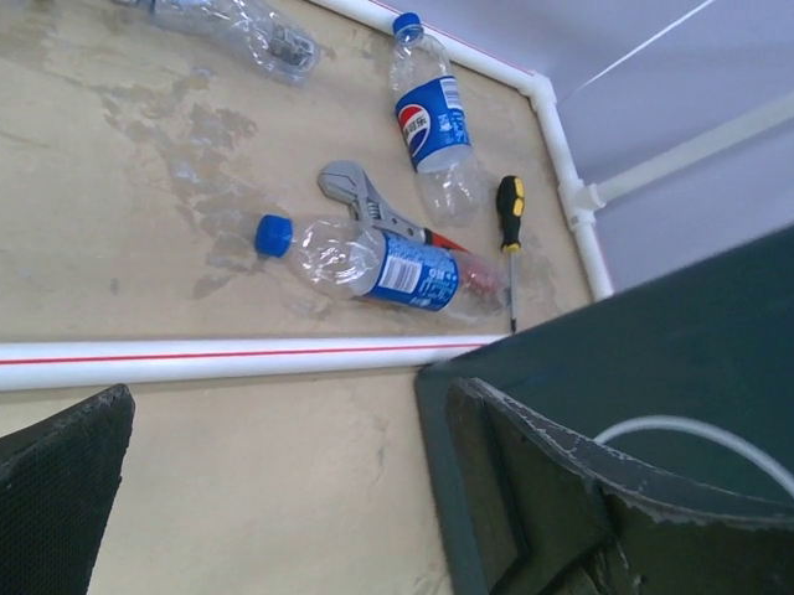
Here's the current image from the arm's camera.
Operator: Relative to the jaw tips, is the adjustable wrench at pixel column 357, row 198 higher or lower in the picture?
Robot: The adjustable wrench at pixel column 357, row 198 is higher in the picture.
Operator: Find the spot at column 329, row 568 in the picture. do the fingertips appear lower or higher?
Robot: In the picture, the fingertips appear higher than the spot at column 329, row 568.
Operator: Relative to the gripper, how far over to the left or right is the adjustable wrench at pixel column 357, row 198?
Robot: It's 4 centimeters right.
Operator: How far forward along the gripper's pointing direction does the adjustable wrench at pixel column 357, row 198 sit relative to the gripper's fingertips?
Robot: 31 centimeters forward.
